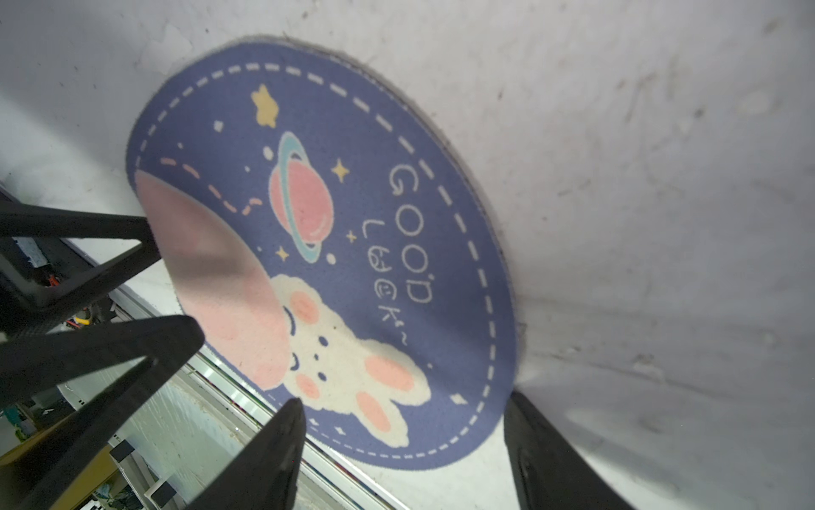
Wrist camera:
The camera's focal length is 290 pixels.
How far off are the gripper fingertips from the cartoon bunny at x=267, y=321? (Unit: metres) The Euclidean distance from the gripper fingertips to the cartoon bunny at x=267, y=321 is 0.085 m.
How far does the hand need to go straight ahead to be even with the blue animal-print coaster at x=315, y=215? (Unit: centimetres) Projected onto the approach axis, the distance from the fingertips to the blue animal-print coaster at x=315, y=215 comes to 3.0 cm.
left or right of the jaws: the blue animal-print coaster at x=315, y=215 Aligning the TCP with the blue animal-print coaster at x=315, y=215 requires a shift to the left.
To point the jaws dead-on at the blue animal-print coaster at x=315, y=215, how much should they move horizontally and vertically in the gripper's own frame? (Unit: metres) To line the gripper up with the blue animal-print coaster at x=315, y=215 in its own frame, it should move 0.031 m to the left and 0.054 m up.
